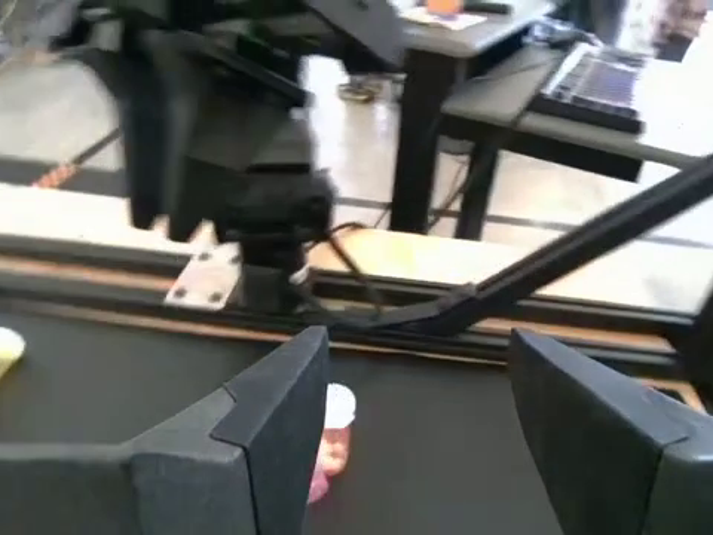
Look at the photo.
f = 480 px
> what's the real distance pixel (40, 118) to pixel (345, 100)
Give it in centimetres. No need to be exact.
My estimate is 190 cm.
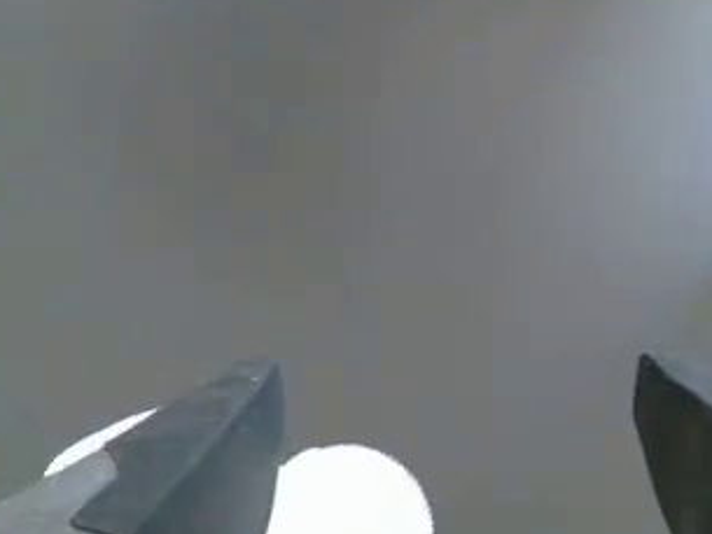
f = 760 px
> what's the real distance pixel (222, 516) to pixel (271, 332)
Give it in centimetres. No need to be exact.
My estimate is 11 cm.
